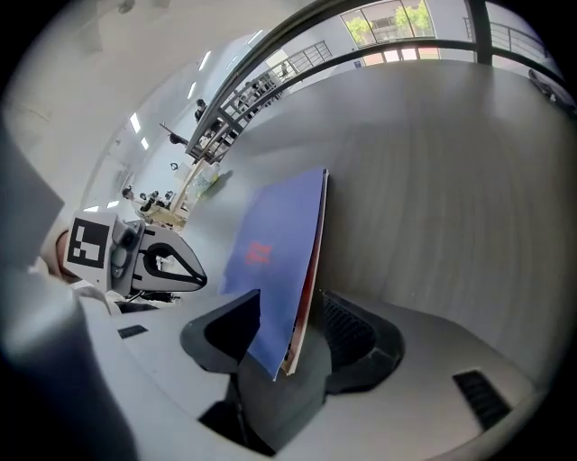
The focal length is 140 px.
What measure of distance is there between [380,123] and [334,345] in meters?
0.23

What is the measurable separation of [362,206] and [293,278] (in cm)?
9.0

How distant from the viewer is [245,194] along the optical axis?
256 mm

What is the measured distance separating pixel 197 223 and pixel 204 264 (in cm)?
18.7

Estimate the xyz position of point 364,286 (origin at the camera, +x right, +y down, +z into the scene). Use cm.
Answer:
(5.7, 4.5, 8.8)

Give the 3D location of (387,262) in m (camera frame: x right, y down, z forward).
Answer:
(0.072, 0.026, 0.085)

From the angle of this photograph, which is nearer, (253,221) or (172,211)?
(253,221)

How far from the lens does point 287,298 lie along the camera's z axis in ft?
0.37

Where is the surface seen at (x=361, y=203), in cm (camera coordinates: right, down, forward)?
(6.7, -2.1, 11.5)

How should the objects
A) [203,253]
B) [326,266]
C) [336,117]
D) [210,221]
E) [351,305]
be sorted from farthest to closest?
1. [210,221]
2. [203,253]
3. [336,117]
4. [326,266]
5. [351,305]

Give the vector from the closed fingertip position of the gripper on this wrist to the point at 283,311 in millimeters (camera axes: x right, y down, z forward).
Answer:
(3, 23, 4)

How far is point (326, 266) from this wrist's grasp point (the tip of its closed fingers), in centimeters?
4.4

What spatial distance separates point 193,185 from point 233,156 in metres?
0.19

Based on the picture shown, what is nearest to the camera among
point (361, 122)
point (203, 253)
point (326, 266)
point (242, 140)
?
point (326, 266)

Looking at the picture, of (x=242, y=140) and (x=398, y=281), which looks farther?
(x=242, y=140)

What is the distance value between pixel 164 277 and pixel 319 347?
7.75 inches

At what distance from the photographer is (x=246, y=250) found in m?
0.18

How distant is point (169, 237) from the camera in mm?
154

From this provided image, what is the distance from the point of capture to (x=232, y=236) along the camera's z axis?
8.81 inches

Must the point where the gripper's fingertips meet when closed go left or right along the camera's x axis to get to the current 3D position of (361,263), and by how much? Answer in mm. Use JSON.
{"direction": "right", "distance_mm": 64}

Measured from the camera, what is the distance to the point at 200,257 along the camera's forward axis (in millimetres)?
276

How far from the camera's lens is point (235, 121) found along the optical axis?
804 millimetres

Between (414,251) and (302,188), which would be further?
(302,188)

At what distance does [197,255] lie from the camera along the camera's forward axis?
0.29 meters

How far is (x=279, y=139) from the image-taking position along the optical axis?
0.890 feet

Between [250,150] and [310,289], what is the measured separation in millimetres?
389

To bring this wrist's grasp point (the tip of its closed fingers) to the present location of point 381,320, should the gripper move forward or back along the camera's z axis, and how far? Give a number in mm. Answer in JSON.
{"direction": "back", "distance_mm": 64}
